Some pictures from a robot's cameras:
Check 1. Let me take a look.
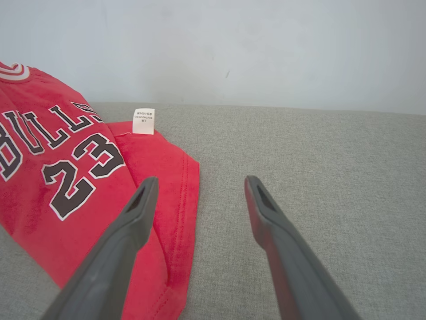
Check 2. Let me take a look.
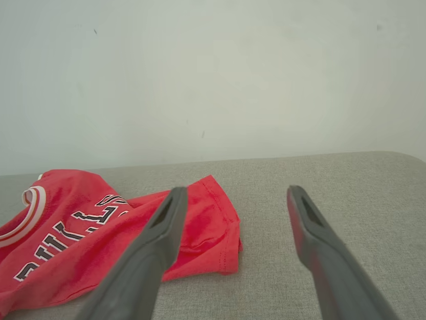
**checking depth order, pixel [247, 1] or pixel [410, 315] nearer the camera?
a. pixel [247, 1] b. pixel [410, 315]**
b. pixel [410, 315]

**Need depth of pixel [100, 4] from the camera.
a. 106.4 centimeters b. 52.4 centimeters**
b. 52.4 centimeters

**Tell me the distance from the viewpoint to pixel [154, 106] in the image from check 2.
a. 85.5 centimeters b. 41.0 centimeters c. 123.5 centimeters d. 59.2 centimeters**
d. 59.2 centimeters

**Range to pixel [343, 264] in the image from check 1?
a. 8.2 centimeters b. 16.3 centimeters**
b. 16.3 centimeters

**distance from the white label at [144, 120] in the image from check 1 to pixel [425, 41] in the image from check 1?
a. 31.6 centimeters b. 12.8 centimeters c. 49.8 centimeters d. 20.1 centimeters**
c. 49.8 centimeters

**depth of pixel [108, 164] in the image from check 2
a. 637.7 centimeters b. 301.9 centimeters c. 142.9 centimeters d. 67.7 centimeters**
d. 67.7 centimeters

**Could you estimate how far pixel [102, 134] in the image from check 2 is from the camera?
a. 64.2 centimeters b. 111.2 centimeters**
a. 64.2 centimeters

